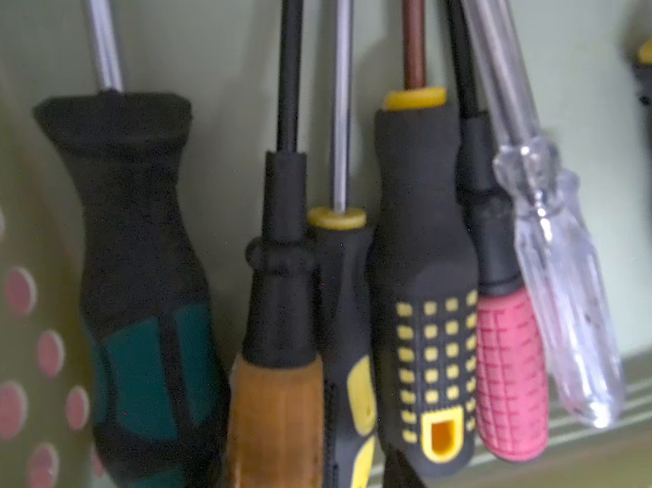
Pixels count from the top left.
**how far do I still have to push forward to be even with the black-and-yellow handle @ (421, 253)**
20 millimetres

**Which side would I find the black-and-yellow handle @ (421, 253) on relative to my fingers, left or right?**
right

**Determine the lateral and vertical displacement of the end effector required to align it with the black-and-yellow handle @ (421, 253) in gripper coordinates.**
right 26 millimetres, up 40 millimetres

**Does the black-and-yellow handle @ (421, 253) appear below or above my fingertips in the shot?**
above

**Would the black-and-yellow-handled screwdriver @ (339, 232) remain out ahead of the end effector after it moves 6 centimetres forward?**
no

